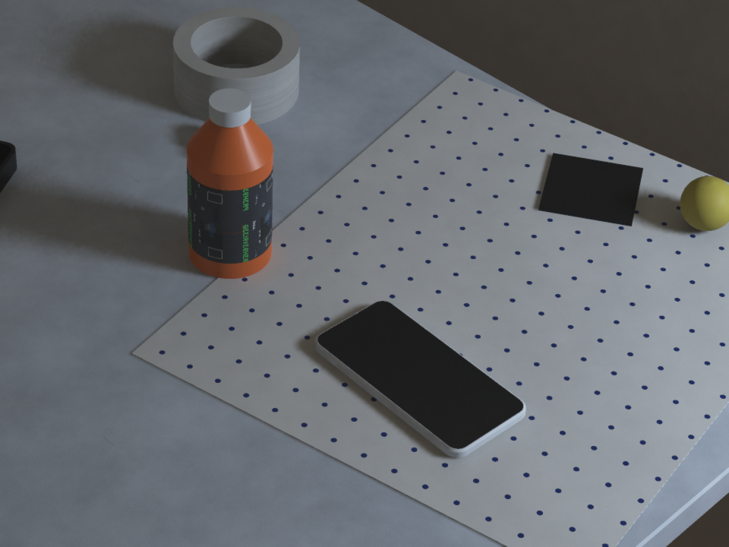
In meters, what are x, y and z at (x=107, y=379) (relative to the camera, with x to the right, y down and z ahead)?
(-0.182, 0.075, 1.446)

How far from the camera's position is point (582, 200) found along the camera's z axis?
1617mm

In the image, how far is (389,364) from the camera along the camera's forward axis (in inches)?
57.35

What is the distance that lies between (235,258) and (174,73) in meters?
0.243

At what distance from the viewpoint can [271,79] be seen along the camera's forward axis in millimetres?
1661

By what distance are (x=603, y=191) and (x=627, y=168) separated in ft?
0.125

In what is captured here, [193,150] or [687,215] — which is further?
[687,215]

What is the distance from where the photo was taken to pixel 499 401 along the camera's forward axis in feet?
4.699

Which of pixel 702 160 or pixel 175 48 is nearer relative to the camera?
pixel 175 48

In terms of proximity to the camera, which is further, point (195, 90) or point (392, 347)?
point (195, 90)

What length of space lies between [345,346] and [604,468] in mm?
208

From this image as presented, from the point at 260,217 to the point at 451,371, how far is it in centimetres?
18.5

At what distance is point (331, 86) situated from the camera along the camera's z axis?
172.8 cm

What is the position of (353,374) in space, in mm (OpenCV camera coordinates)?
(-8, 71, 1449)

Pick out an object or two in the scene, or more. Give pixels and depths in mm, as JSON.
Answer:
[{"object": "phone", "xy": [421, 378], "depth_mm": 1447}, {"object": "bottle", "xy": [229, 190], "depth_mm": 1478}]

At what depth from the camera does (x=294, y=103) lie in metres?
1.706

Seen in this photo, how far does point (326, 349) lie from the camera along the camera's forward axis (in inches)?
57.69

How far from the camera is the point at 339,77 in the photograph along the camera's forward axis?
173.9cm
